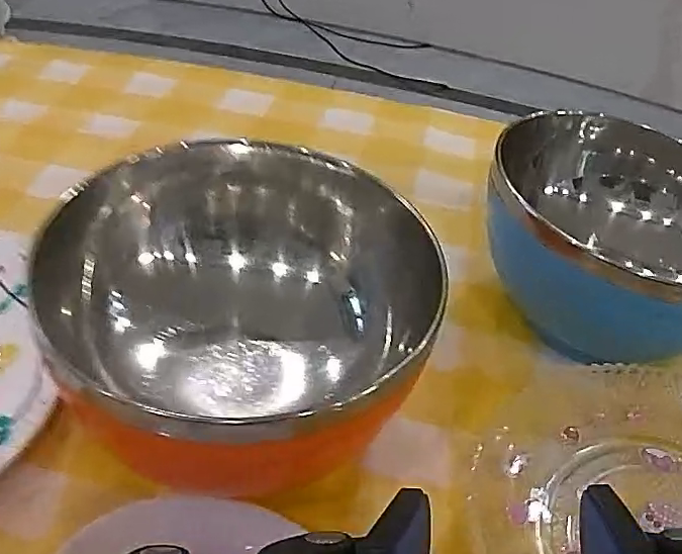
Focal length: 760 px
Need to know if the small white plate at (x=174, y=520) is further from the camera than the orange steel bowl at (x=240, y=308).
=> Nope
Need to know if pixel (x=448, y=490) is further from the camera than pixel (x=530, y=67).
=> Nope
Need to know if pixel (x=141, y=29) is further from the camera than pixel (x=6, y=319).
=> Yep
